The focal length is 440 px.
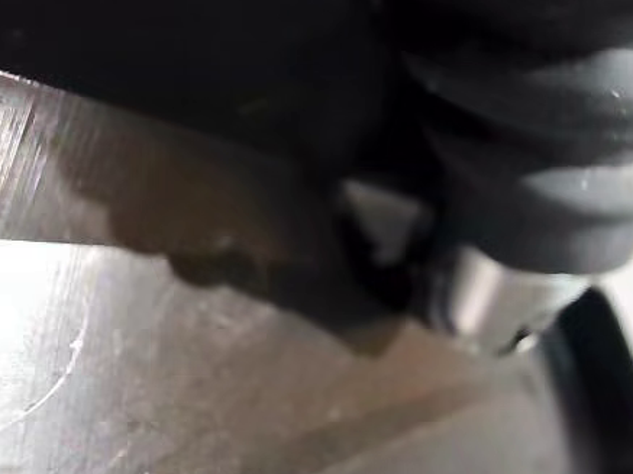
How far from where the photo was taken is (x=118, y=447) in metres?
0.079

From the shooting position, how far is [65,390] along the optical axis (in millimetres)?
74

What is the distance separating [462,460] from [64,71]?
184mm

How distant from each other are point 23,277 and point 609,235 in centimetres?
10.6

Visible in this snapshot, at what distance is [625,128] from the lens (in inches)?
2.79

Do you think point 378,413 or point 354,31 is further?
point 378,413

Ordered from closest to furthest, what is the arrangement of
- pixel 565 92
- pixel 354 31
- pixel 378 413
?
pixel 565 92
pixel 354 31
pixel 378 413

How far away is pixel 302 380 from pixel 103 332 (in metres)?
0.052

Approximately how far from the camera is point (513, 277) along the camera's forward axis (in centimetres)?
10.1

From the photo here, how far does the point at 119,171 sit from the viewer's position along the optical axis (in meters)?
0.087

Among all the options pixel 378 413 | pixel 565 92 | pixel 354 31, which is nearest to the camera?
pixel 565 92

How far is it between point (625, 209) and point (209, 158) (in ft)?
0.274

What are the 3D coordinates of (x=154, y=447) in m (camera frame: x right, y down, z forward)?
(-0.031, 0.041, 0.084)

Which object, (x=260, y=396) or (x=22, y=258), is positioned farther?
(x=260, y=396)

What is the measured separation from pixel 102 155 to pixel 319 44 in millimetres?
49

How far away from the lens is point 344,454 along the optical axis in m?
0.120

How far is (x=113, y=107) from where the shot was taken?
0.088 m

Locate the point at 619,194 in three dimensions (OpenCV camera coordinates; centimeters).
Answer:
(5.1, -0.7, 7.9)

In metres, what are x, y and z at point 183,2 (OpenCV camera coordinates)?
(-0.023, -0.040, 0.072)

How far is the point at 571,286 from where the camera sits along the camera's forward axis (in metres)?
0.102

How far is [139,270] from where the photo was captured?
0.088 metres
